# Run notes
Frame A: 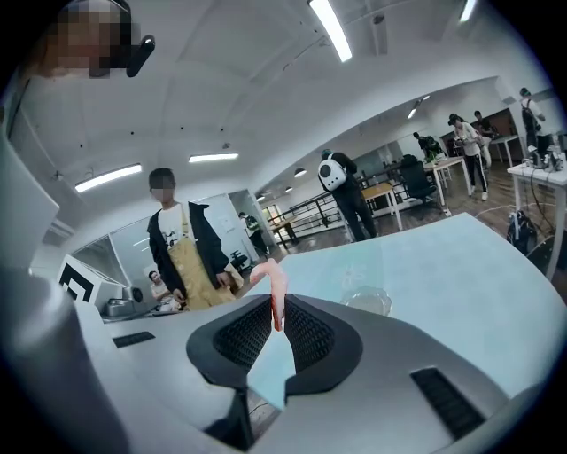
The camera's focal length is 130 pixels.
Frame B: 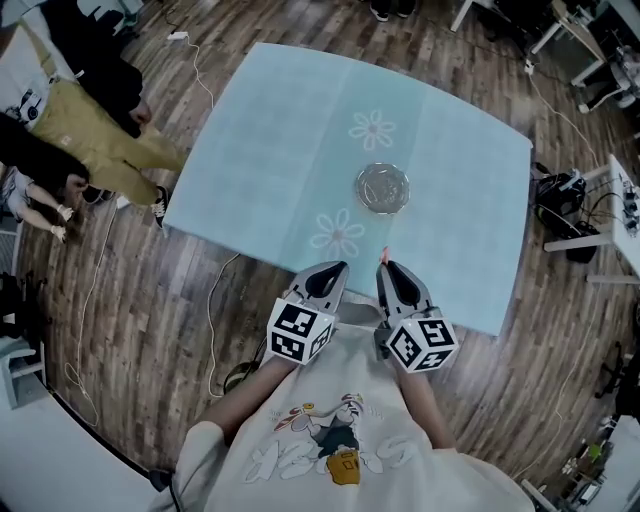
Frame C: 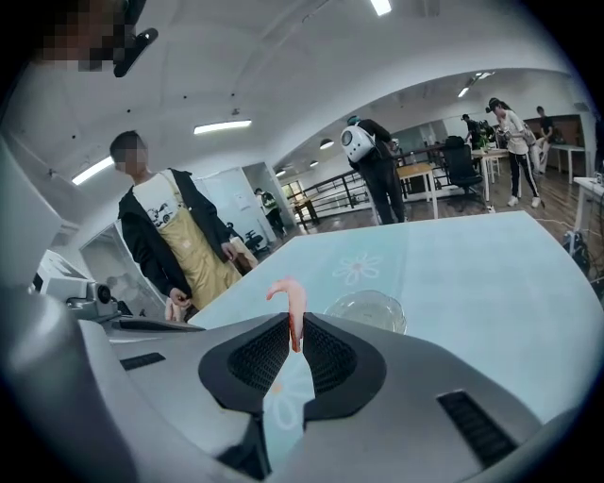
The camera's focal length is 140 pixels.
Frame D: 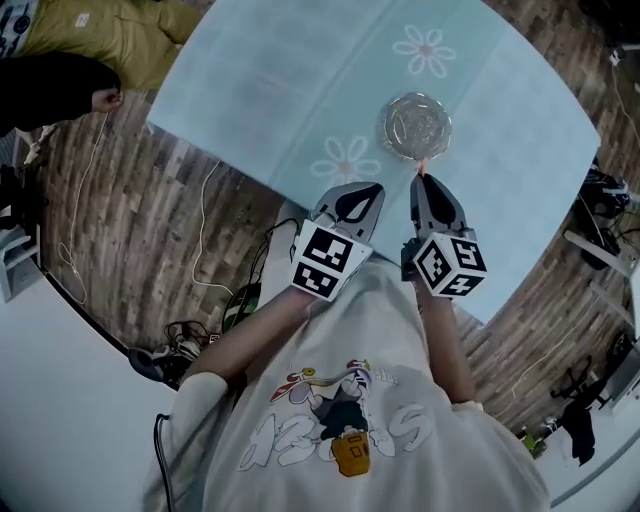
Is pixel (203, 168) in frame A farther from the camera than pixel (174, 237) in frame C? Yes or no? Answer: Yes
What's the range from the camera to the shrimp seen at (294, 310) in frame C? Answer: 0.10 m
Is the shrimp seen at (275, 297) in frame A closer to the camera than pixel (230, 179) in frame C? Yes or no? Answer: Yes
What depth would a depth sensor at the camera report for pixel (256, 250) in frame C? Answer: 3.31 m
